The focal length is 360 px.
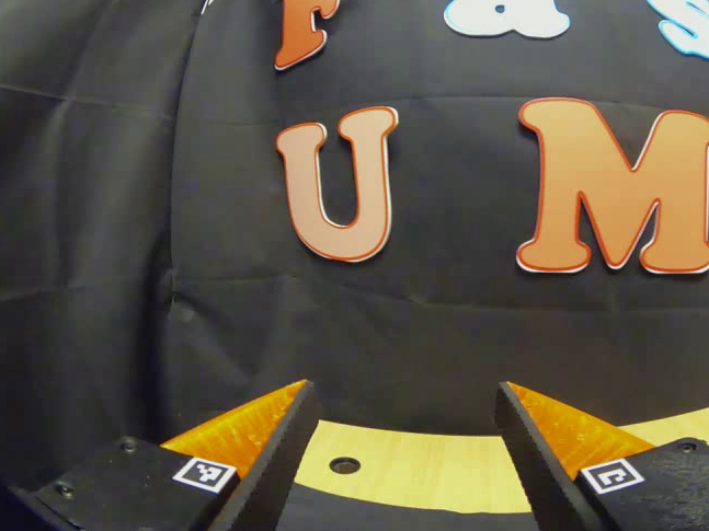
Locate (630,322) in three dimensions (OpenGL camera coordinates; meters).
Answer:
(0.477, -0.127, -0.470)

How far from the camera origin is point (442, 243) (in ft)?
1.883

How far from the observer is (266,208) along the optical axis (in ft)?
2.398

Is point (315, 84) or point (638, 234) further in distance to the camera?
point (315, 84)

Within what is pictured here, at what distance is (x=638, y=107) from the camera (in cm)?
39.9

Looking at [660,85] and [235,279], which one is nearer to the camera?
[660,85]

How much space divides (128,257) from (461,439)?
0.830 m

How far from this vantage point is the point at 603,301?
48.3 cm

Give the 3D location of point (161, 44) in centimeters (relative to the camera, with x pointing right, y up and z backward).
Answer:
(-53.6, 62.1, -63.2)

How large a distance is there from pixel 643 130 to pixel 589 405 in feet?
1.943

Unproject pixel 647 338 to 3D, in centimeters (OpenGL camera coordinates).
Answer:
(52.2, -16.8, -46.2)

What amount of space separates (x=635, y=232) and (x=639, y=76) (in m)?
0.341

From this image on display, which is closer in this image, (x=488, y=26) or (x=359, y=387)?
(x=488, y=26)

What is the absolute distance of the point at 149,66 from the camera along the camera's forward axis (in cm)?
62.8

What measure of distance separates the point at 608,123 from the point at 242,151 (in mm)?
736

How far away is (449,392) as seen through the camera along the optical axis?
61.1 centimetres

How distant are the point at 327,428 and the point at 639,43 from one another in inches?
43.99

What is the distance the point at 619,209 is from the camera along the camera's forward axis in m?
0.442

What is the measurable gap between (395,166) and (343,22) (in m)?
0.407

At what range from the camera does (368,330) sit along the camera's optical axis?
66.6 cm

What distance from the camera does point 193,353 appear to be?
30.89 inches
